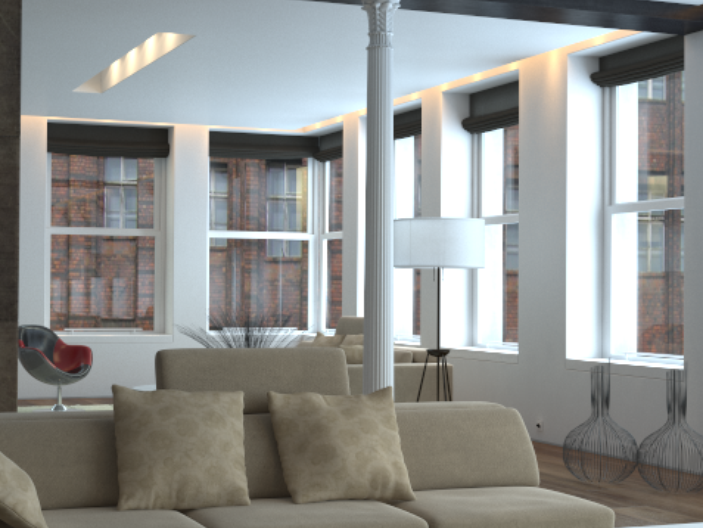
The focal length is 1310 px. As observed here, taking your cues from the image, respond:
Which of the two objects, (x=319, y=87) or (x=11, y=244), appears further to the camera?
(x=319, y=87)

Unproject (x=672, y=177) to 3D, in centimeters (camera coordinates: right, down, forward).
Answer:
(230, -62, 953)

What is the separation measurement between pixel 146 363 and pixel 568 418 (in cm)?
576

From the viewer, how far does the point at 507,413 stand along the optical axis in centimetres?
551

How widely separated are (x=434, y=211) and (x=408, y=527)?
25.1ft

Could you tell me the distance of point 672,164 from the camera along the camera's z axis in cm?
953

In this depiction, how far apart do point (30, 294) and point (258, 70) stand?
175 inches

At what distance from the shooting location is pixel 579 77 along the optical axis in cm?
1017

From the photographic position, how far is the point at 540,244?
10425 millimetres

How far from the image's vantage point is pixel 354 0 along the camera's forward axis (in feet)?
25.4

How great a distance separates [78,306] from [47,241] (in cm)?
79

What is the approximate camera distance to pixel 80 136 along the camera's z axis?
46.8 ft

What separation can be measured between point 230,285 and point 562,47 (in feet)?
19.8

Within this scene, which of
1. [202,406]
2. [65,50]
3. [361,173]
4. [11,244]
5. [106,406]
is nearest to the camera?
[202,406]

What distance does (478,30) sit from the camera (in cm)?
916

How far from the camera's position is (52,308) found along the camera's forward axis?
46.5ft

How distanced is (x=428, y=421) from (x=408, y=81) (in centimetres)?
646

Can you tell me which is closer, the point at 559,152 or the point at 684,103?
the point at 684,103

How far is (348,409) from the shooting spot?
5078 millimetres

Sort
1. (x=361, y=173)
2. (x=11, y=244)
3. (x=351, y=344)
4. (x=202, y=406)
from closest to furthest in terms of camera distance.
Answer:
(x=202, y=406)
(x=11, y=244)
(x=351, y=344)
(x=361, y=173)

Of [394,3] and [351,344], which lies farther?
[351,344]

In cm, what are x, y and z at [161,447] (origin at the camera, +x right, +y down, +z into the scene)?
(-68, 66, 467)

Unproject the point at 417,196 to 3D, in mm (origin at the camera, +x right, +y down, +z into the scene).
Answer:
(662, -674, 13216)
